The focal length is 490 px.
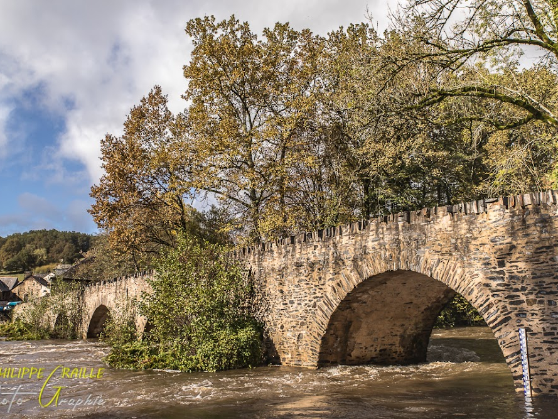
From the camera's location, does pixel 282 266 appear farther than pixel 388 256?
Yes

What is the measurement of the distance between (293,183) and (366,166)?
9.68ft

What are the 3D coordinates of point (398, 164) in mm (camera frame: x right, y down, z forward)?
(4335, -1613, 17797)

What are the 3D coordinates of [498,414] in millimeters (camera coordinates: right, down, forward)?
(3099, 2904, 6971)

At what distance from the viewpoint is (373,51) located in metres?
10.6

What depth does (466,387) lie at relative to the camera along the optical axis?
31.0 ft

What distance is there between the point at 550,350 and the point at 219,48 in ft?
51.0

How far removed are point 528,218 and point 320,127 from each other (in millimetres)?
11852

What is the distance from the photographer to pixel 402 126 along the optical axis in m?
11.4

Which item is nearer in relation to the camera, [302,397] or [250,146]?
[302,397]

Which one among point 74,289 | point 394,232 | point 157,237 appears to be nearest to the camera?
point 394,232

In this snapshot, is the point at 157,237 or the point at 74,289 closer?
the point at 157,237

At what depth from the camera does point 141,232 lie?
71.5 ft

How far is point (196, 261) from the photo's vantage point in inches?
551

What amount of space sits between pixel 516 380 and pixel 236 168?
13.0 metres

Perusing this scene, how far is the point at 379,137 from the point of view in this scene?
1665 centimetres

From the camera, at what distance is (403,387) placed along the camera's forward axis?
9611mm

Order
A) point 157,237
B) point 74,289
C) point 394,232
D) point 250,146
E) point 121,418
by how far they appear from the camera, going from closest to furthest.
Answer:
point 121,418 → point 394,232 → point 250,146 → point 157,237 → point 74,289

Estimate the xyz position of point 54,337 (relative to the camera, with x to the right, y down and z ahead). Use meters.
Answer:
(-12.96, 7.35, 28.24)

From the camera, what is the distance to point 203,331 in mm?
12596

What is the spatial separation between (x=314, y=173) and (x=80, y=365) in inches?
412

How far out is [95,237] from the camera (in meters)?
42.0

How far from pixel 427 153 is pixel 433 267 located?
9.22 metres
